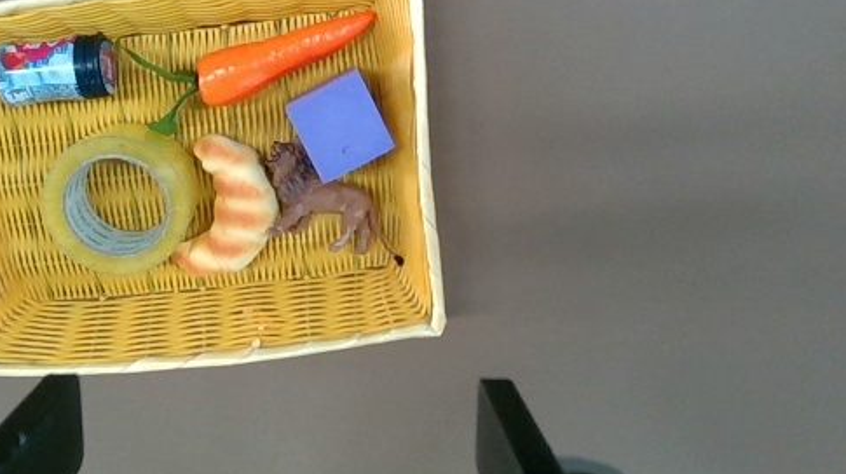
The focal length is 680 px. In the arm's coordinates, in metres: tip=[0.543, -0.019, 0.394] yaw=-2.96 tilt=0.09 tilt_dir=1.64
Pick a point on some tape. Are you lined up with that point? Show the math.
Tape: pixel (95, 243)
Where the gripper would land: (315, 140)
Error right in the picture ≈ -0.174 m
Error up in the picture ≈ -0.084 m
Picture right, in the arm's axes = (cos(yaw), sin(yaw)) = (cos(-2.96), sin(-2.96)) = (-0.984, -0.181)
Picture up, in the arm's axes = (-sin(yaw), cos(yaw)) = (0.181, -0.984)
Move = error right × picture right + error up × picture up = -0.174 × (-0.984, -0.181) + (-0.084) × (0.181, -0.984) = (0.156, 0.114) m
Target = tip + move = (0.543, -0.019) + (0.156, 0.114) = (0.699, 0.095) m
Distance to move = √(0.156² + 0.114²) = 0.193 m
Lined up (within 0.02 m)? 0.193 ≥ 0.02, so no
